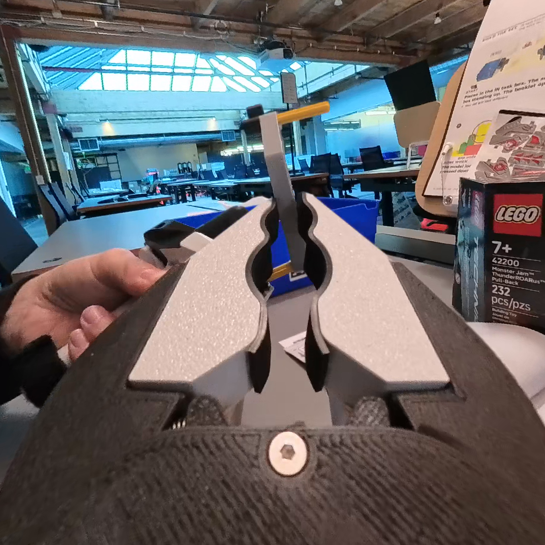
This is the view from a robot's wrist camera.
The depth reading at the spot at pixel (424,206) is 16.9 in.
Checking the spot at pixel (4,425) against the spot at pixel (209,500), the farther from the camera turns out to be the spot at pixel (4,425).
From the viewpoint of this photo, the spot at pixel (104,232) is 42.3 in away.
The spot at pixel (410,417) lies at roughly 2.4 in from the camera.
